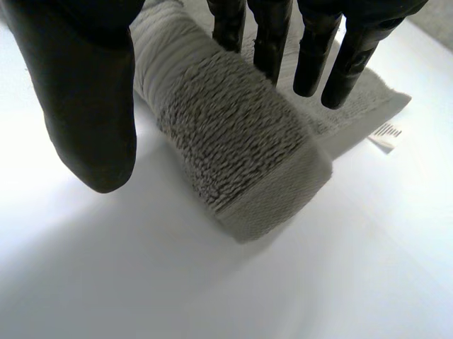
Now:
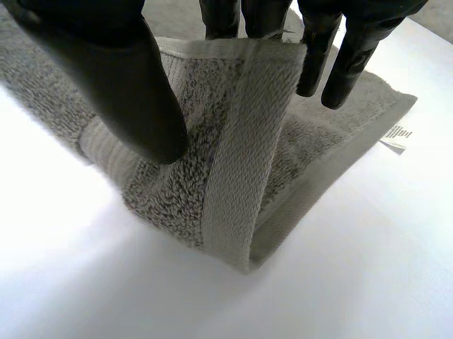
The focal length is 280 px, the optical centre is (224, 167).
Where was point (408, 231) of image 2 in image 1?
[394, 236]
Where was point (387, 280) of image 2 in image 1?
[370, 289]
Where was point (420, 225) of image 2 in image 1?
[406, 230]
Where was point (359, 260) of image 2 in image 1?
[343, 267]
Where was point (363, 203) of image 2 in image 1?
[348, 205]
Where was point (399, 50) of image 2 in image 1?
[389, 46]
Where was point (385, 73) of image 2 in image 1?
[375, 69]
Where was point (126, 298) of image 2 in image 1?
[79, 310]
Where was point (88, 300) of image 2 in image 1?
[32, 313]
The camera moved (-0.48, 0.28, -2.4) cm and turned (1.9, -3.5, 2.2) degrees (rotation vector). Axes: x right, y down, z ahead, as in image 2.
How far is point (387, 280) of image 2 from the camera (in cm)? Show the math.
Same point in image 1: (370, 289)
Lens distortion: small
Without the rotation = (370, 289) rotated by (-1.9, 3.5, -2.2) degrees = (400, 298)
Parallax in y = 298 - 280 = 18 px
Pixels from centre = 298 - 167 = 131 px
Depth = (focal length · move down - pixels from centre · move ahead) / parallax = (280 · 0.28 - 131 · (-2.4)) / 18 = (78.4 - (-314.4)) / 18 = 392.8 / 18 = 21.8 cm
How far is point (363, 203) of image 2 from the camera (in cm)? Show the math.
Same point in image 1: (348, 205)
Lens distortion: small
Without the rotation = (348, 205) rotated by (-1.9, 3.5, -2.2) degrees = (371, 210)
Parallax in x = 371 - 363 = 8 px, too small to triangulate
Estimated depth ≈ 25.1 cm
